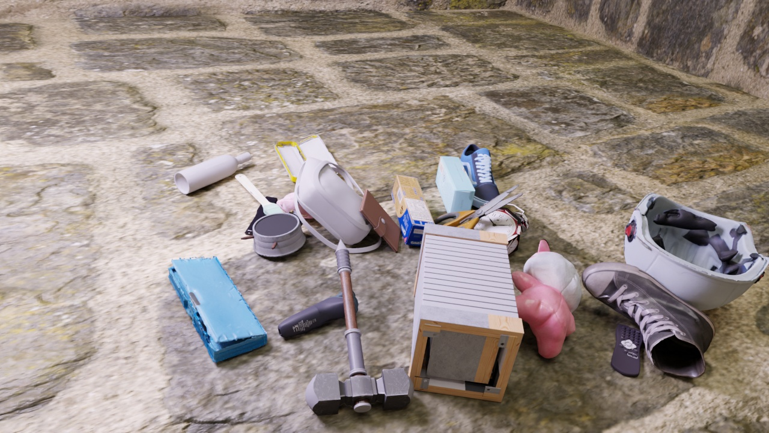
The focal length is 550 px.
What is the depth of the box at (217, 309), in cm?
91.4
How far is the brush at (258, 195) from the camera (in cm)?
121.1
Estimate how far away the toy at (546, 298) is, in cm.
96.4
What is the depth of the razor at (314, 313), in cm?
91.6
